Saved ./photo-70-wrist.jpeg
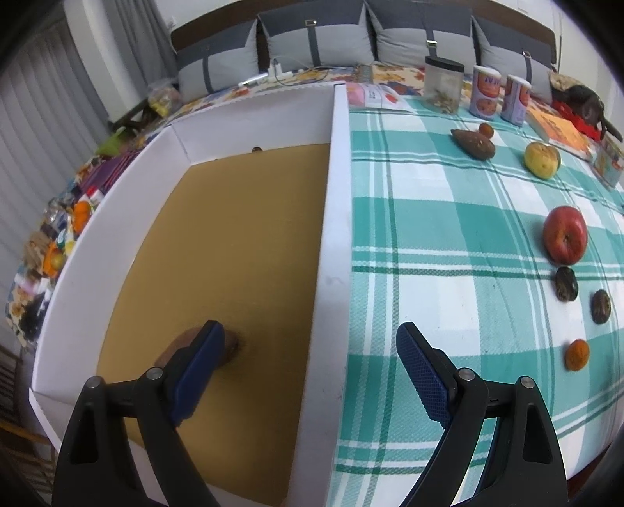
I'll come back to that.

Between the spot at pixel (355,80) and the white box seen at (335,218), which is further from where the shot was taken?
spot at pixel (355,80)
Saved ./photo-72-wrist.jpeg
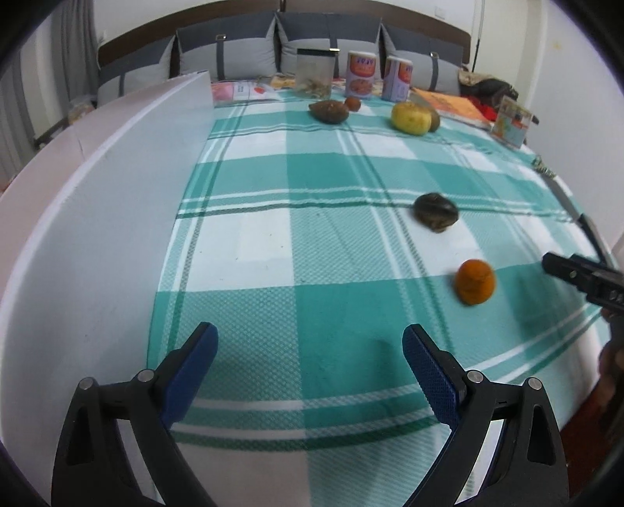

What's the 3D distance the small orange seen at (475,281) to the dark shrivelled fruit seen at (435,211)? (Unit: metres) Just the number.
0.073
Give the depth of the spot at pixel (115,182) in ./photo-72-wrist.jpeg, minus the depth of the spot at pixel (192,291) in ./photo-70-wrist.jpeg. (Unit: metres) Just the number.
-0.135
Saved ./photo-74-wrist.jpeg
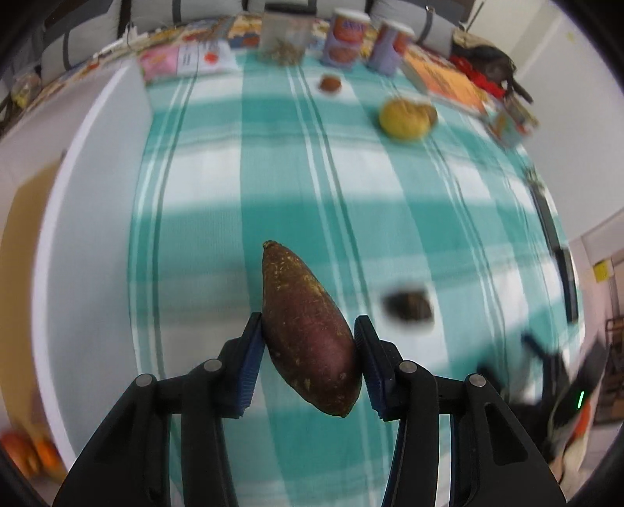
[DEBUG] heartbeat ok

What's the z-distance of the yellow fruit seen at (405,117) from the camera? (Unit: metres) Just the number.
0.234
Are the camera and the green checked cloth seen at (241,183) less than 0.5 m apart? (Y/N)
Y
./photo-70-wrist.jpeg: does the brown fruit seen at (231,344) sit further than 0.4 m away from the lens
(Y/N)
N
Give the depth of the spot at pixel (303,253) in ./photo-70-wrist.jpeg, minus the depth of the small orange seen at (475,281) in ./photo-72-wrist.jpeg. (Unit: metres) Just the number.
0.106
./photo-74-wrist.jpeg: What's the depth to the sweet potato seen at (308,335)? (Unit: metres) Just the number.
0.093
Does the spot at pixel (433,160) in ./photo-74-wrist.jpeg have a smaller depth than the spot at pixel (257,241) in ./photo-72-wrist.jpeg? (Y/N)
N
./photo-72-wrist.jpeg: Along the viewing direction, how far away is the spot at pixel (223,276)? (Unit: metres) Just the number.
0.159
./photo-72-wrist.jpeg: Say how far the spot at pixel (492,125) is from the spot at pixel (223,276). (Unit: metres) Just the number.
0.736
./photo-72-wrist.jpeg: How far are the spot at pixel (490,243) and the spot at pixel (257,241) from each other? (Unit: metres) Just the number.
0.216
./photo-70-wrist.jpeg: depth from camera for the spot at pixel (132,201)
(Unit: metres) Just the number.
0.271
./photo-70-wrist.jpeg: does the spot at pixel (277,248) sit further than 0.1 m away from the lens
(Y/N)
Y
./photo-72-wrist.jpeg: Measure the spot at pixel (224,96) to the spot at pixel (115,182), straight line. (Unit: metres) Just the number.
0.419
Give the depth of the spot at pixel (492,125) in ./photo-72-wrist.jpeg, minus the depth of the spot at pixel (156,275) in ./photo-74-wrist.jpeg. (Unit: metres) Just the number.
0.271
